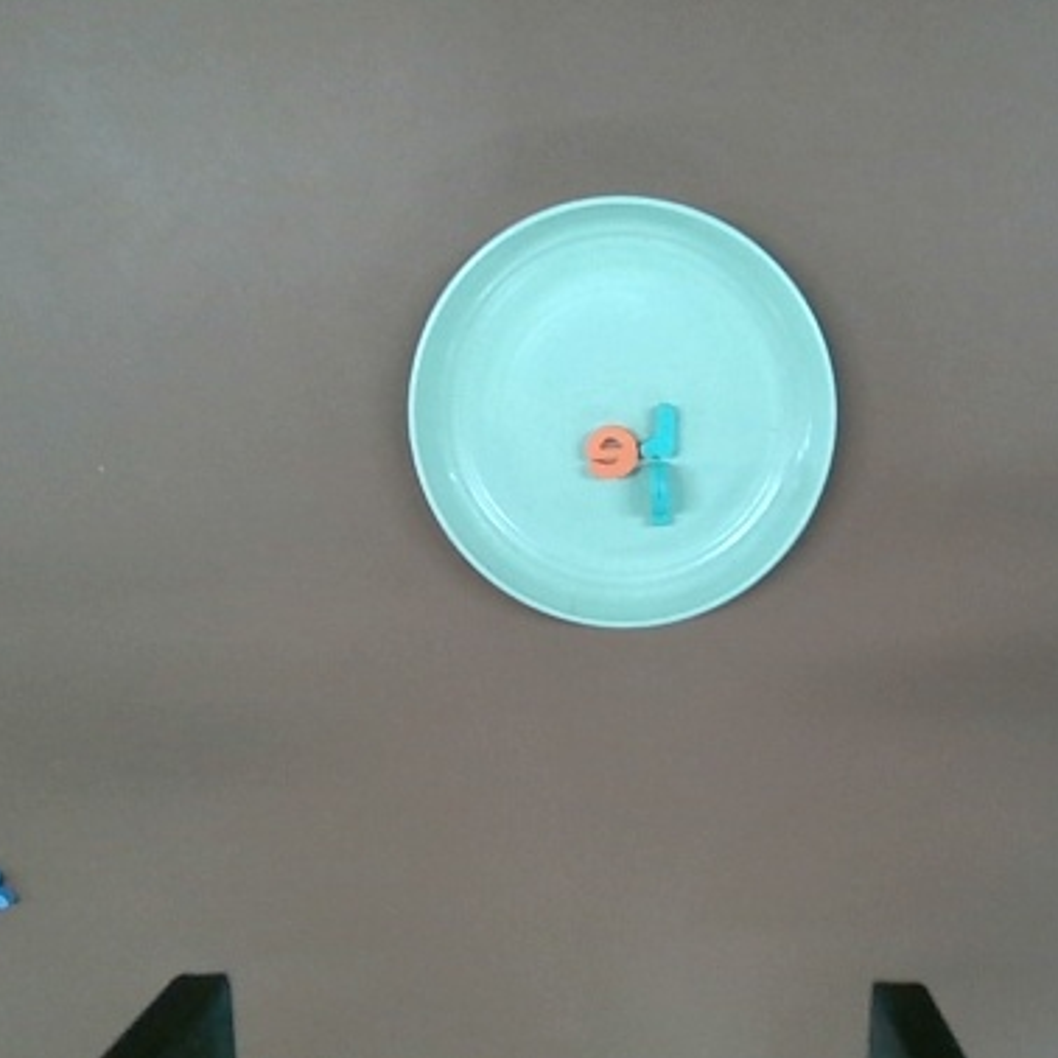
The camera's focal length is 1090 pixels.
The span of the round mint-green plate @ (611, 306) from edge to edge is 19.6 centimeters.
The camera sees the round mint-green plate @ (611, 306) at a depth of 50.6 centimeters.
